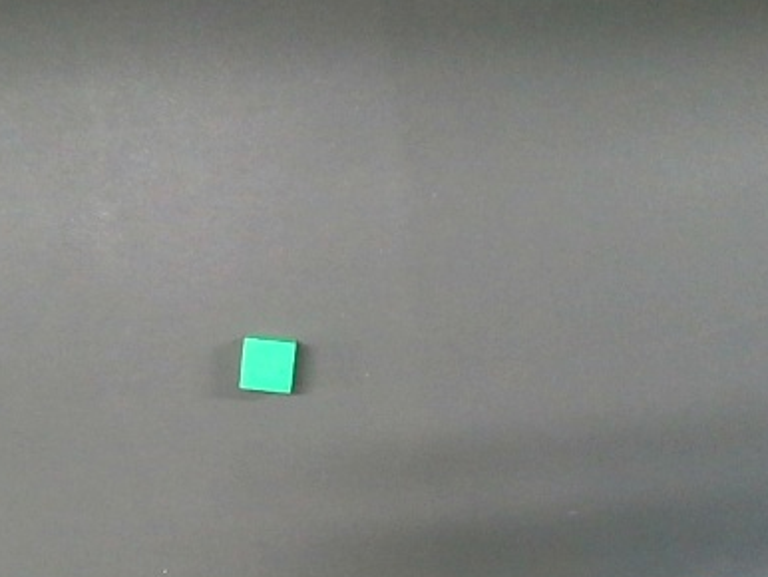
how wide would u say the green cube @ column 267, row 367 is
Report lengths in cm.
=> 3.9 centimetres
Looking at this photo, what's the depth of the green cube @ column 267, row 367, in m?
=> 0.537 metres
